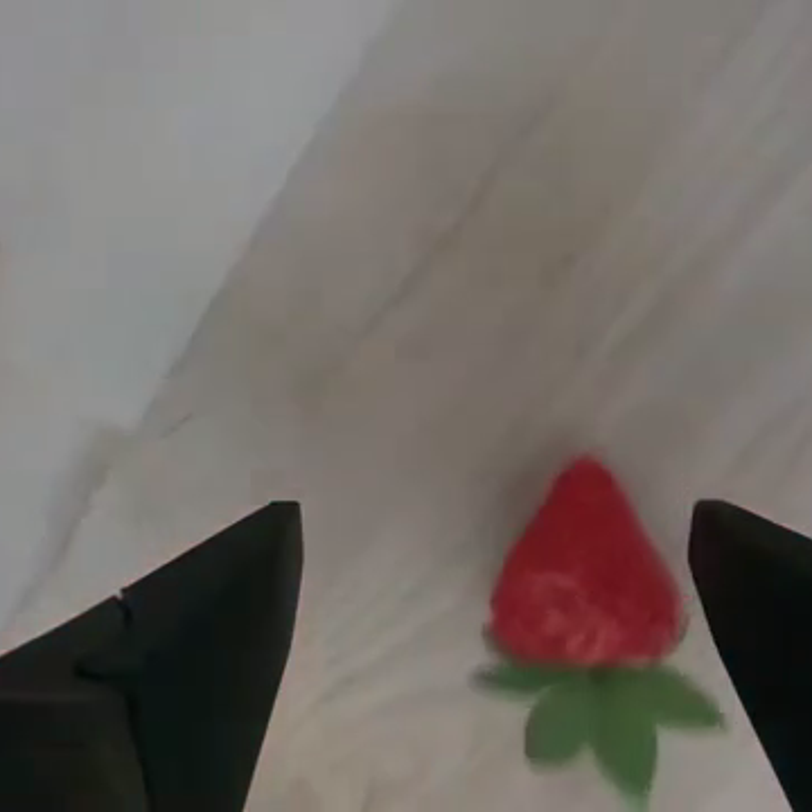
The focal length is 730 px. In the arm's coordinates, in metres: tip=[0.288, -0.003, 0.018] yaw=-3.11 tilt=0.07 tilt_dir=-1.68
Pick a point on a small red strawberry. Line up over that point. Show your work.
Small red strawberry: at (587, 592)
Going straight down, the gripper lands at: (490, 479)
Offset right in the image ≈ 0.016 m
Offset up in the image ≈ -0.017 m
Image right, in the arm's axes = (cos(yaw), sin(yaw)) = (cos(-3.11), sin(-3.11)) = (-1.000, -0.032)
Image up, in the arm's axes = (-sin(yaw), cos(yaw)) = (0.032, -1.000)
Move = offset right × image right + offset up × image up = 0.016 × (-1.000, -0.032) + (-0.017) × (0.032, -1.000) = (-0.017, 0.016) m
New position = tip + move = (0.288, -0.003) + (-0.017, 0.016) = (0.271, 0.013) m
Distance to move = √((-0.017)² + 0.016²) = 0.023 m
Lined up before the move (within 0.02 m)? 0.023 ≥ 0.02, so no
